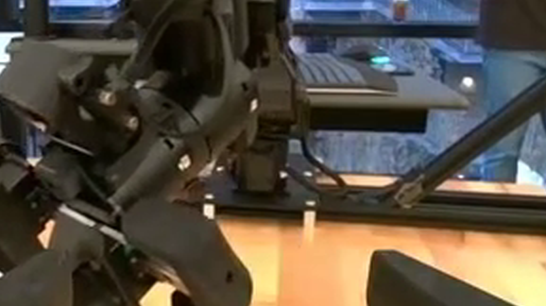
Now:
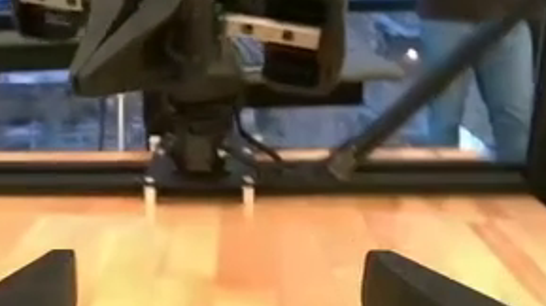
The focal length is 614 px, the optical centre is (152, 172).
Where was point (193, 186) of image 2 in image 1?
[252, 205]
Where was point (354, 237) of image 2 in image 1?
hidden
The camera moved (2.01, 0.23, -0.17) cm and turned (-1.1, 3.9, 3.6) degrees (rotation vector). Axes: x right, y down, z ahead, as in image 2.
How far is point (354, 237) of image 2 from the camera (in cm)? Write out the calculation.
Same point in image 1: hidden, so can't triangulate
Estimated depth: about 57.0 cm
